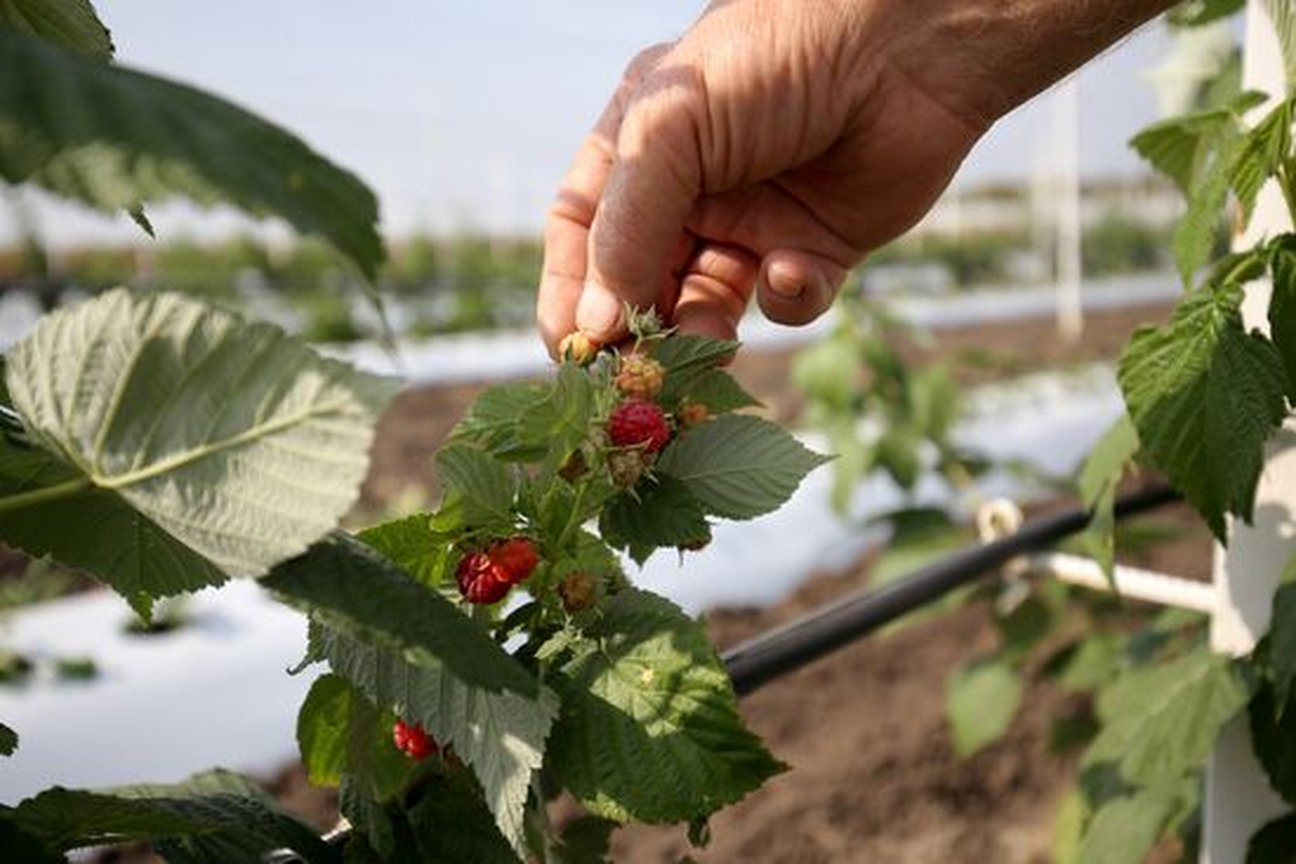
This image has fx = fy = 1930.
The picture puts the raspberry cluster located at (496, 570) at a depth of 524 millimeters.
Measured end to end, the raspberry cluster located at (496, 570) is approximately 23 millimeters.
